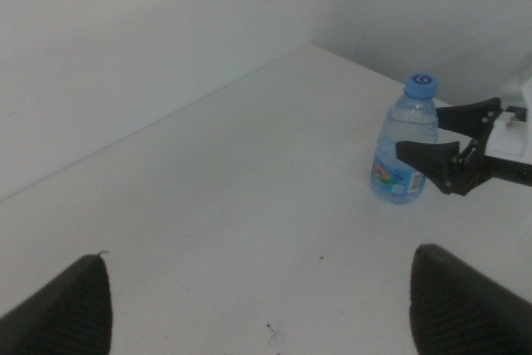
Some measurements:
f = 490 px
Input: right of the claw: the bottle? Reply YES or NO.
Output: YES.
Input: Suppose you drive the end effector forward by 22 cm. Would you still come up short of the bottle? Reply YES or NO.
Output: YES.
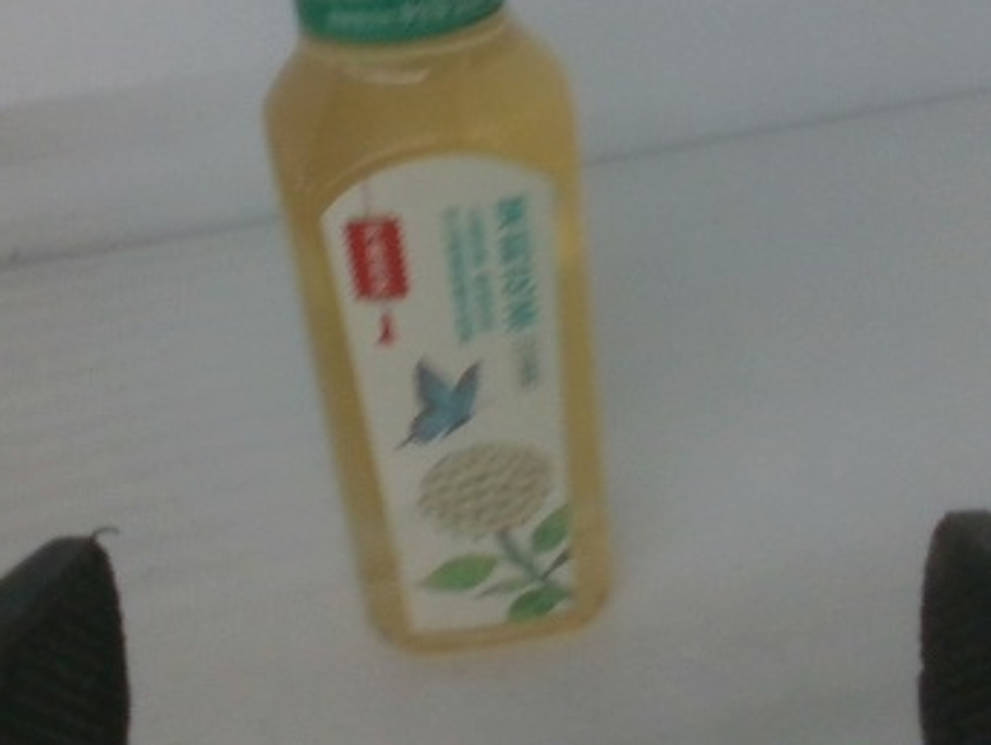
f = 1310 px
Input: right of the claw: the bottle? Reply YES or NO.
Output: NO.
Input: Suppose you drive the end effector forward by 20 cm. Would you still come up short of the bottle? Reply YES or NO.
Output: NO.
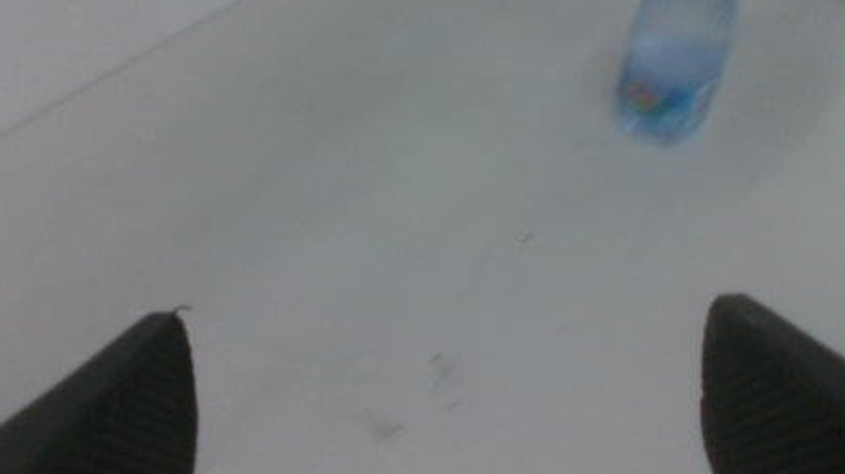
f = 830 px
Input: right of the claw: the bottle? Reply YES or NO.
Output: YES.
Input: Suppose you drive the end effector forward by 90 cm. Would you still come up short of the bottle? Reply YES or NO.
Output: NO.
